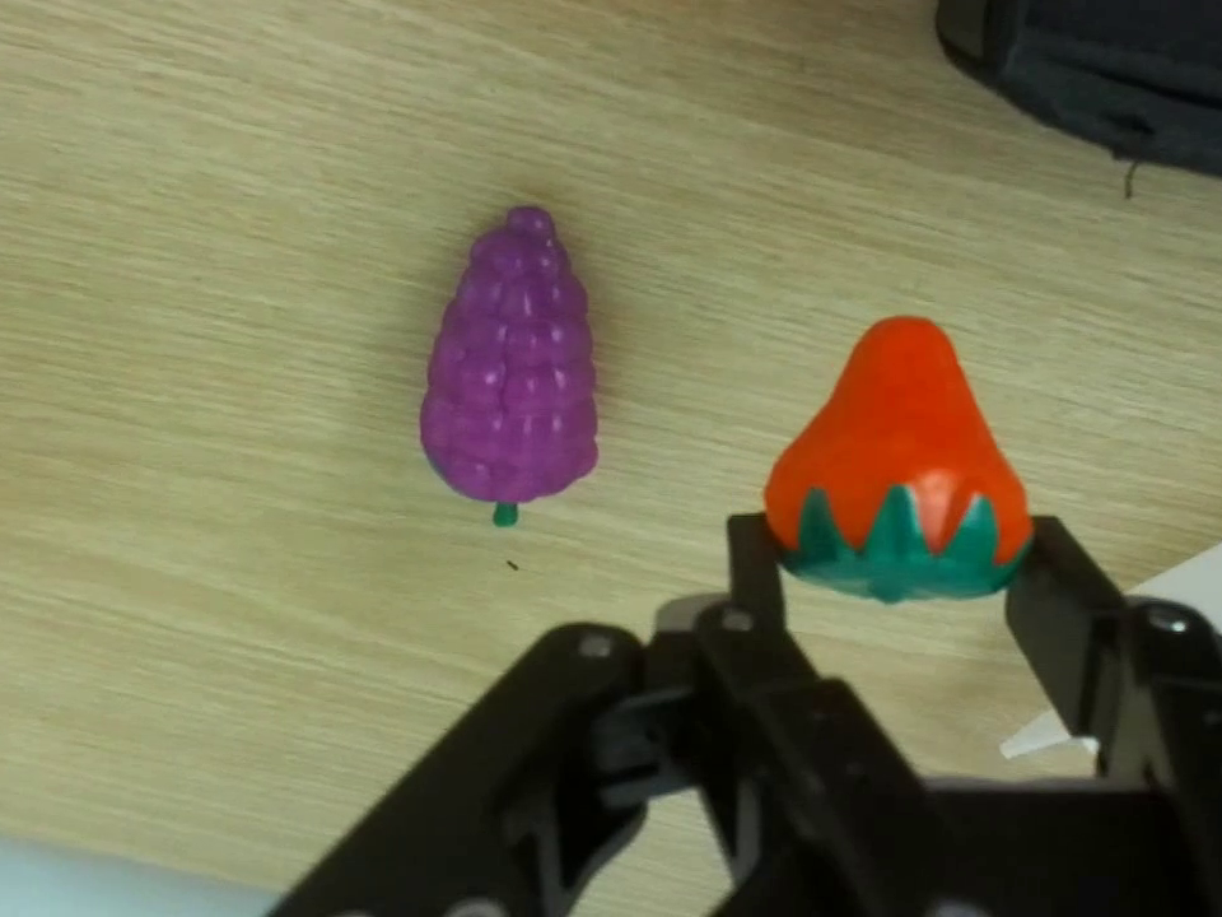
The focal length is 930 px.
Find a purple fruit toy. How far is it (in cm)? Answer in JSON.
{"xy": [508, 409], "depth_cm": 23.3}
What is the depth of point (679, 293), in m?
0.252
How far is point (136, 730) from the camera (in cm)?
36.4
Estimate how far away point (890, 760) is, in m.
0.091
